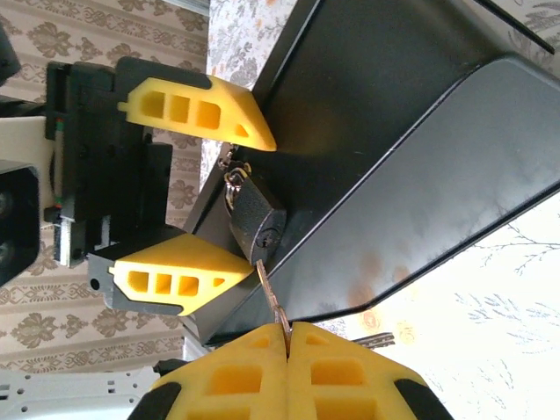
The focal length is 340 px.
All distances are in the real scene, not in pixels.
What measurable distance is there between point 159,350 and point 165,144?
0.72 meters

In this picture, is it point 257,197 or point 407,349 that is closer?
point 257,197

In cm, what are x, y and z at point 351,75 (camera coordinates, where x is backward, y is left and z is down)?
(-12.0, -2.5, -4.7)

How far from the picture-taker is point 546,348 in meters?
0.21

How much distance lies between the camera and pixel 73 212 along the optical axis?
15.5 cm

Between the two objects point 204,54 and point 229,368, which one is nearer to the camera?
point 229,368

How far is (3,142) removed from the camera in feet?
0.45

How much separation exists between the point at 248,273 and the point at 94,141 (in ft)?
0.31

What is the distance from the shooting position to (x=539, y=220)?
0.717ft

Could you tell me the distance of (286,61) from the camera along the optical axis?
0.14 m

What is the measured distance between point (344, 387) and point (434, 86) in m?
0.09

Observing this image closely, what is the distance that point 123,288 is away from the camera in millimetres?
164

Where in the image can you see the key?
(272,299)

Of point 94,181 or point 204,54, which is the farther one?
point 204,54

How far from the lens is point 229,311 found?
0.20m

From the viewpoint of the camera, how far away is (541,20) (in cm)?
22.2

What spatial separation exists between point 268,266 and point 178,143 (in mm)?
700

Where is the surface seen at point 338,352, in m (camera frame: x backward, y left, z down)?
(-0.073, -0.013, 0.031)
